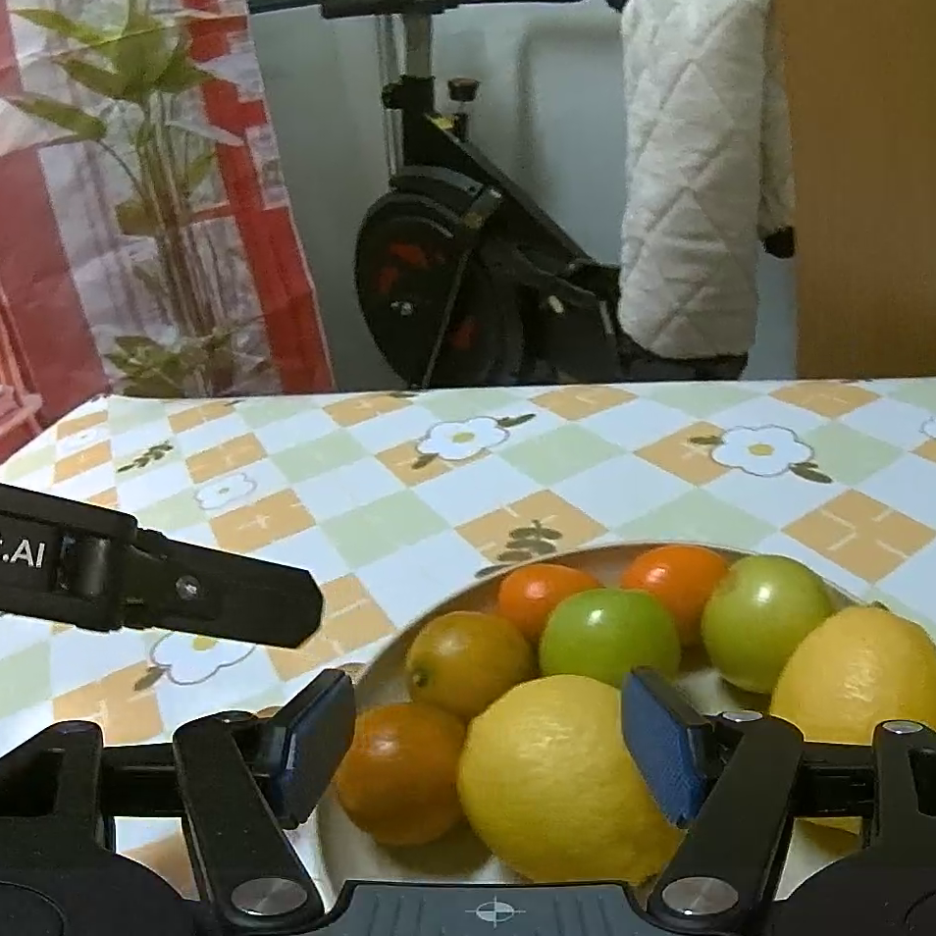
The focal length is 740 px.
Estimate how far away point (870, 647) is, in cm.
17.2
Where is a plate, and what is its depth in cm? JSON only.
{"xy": [348, 854], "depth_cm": 19.8}
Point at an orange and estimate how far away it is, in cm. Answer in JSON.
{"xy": [397, 774], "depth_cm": 19.4}
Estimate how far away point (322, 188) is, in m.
1.467
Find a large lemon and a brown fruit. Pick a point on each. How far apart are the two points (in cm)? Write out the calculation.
Large lemon: pixel (555, 792), depth ≈ 16.6 cm
Brown fruit: pixel (468, 658), depth ≈ 22.7 cm
Offset in the image plane ≈ 3.1 cm
Depth offset = 22.7 − 16.6 = 6.1 cm
Distance = √(offset in the image plane² + depth offset²) = √(3.1² + 6.1²) = 6.8 cm
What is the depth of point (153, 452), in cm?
52.3
